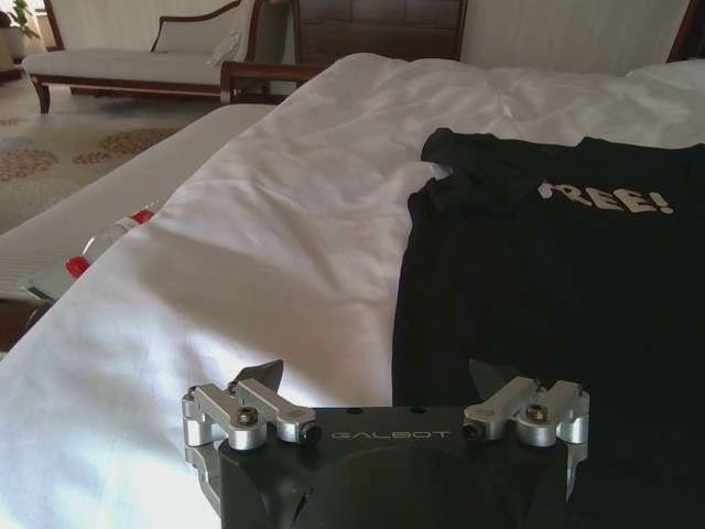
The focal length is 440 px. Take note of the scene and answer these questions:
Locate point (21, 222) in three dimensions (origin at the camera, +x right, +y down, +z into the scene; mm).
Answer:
(-1380, -199, 1778)

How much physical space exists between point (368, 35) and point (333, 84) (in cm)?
215.4

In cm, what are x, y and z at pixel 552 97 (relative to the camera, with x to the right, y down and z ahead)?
(50.2, -43.9, 109.6)

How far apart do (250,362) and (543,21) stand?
3.771 metres

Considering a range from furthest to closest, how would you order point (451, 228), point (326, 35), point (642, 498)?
1. point (326, 35)
2. point (451, 228)
3. point (642, 498)

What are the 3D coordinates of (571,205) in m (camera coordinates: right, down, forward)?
(0.259, -0.077, 0.518)

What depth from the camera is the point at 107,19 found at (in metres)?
3.494

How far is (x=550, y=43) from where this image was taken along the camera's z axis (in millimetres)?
3246

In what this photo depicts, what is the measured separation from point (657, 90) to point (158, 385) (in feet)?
4.715

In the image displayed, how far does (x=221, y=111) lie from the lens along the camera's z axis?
5.250 feet

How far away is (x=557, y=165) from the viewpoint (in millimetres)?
633

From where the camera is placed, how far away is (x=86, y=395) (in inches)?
9.59

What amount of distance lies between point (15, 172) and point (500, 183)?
2606mm

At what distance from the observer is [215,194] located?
1.475ft

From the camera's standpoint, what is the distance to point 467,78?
1248 mm

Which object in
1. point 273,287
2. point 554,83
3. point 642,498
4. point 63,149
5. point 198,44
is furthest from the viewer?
point 198,44

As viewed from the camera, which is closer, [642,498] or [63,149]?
[642,498]

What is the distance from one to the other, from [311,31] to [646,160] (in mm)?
2824

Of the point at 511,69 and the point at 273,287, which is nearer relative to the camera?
the point at 273,287

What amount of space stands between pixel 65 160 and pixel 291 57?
1.715 m

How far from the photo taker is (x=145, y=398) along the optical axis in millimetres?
245

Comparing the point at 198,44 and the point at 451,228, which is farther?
the point at 198,44

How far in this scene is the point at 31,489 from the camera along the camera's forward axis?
0.699 feet
